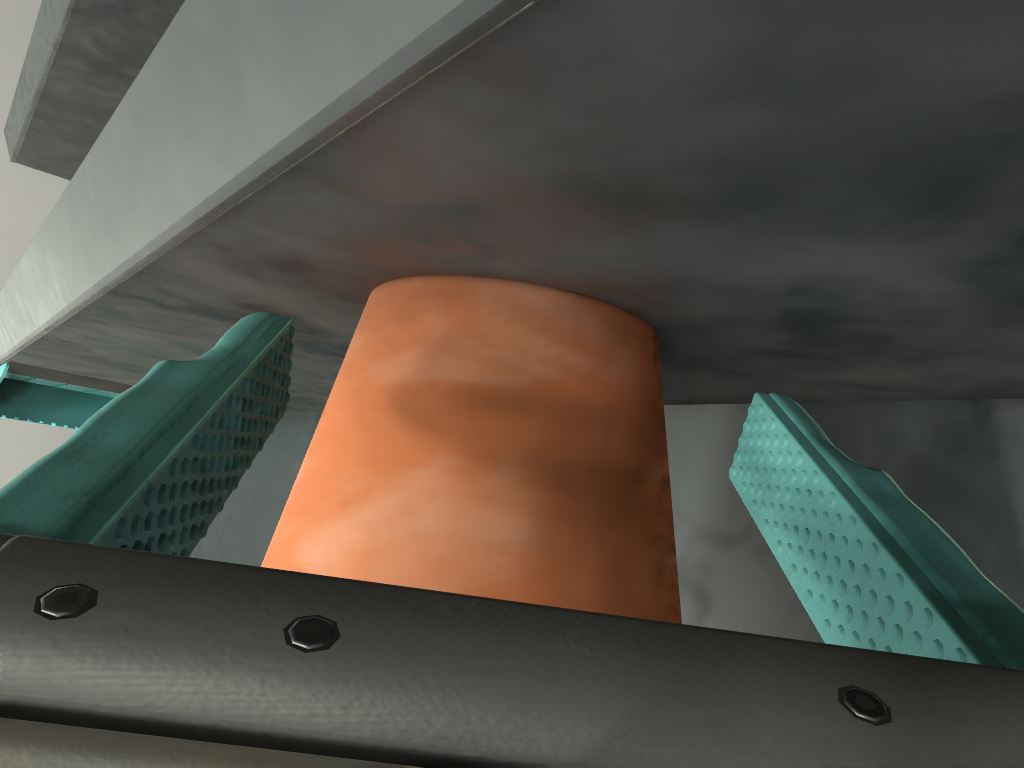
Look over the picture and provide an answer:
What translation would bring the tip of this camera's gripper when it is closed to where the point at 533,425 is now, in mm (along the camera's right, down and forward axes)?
(4, 7, 16)

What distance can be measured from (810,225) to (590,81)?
63 millimetres

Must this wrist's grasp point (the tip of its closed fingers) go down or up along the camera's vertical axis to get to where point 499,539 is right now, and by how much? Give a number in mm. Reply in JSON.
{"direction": "down", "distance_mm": 35}

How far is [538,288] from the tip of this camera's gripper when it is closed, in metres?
0.04

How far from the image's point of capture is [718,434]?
0.37 metres

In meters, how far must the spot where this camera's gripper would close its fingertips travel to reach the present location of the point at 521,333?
0.03

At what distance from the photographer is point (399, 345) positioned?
0.711 ft

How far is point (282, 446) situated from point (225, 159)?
0.66 m

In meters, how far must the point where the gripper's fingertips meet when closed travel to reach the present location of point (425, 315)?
0.05

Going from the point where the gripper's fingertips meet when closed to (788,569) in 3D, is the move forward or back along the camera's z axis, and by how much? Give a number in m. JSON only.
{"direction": "back", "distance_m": 0.033}

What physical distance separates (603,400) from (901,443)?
6.10 inches

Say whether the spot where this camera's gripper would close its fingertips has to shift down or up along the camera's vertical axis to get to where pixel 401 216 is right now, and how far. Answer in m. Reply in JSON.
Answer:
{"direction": "up", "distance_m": 0.044}

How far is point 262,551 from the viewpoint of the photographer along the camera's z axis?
77.6cm

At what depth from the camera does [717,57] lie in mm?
103

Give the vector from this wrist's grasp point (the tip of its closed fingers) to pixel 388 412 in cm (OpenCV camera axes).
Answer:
(-3.6, 0.4, 2.3)

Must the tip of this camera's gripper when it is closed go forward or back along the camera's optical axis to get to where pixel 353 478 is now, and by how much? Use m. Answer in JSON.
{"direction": "forward", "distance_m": 0.020}

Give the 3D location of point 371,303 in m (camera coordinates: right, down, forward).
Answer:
(-0.044, -0.025, 0.239)

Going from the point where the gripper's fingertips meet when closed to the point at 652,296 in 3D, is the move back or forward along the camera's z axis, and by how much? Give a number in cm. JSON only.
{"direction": "forward", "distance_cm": 2.8}

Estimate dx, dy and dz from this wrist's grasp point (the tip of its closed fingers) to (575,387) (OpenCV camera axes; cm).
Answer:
(1.5, -0.3, 2.3)

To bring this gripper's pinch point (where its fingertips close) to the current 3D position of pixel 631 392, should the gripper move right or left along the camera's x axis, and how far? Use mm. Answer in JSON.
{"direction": "right", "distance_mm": 33}
